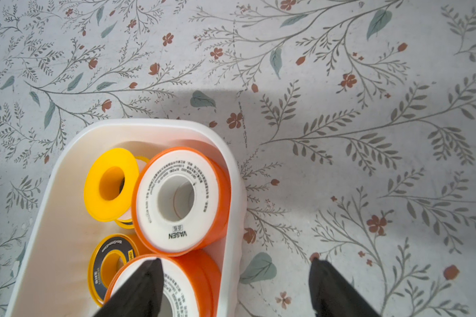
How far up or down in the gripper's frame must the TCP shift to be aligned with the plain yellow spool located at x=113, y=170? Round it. Down 2 cm.
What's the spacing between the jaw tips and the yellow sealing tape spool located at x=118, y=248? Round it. 16 cm.
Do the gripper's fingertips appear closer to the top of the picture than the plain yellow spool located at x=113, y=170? No.
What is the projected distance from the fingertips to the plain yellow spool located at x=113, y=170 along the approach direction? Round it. 11 cm.
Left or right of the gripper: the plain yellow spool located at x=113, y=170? Left.
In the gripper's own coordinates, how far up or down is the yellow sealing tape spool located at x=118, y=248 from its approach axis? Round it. Down 8 cm.
